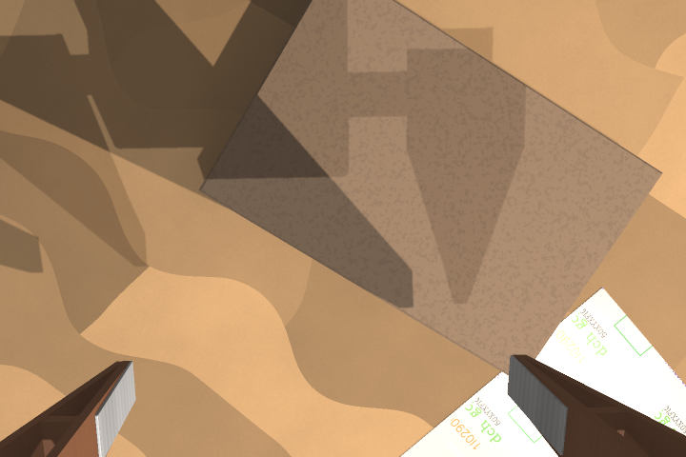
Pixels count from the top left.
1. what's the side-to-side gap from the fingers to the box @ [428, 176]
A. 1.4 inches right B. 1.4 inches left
A.
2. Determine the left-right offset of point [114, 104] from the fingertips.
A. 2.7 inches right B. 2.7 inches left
B.
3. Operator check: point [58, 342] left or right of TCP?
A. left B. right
A.
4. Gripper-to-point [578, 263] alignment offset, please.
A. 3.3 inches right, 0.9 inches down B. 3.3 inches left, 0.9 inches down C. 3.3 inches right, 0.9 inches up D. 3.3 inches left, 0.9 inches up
C.
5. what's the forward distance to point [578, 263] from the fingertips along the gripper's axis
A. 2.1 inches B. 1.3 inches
B.
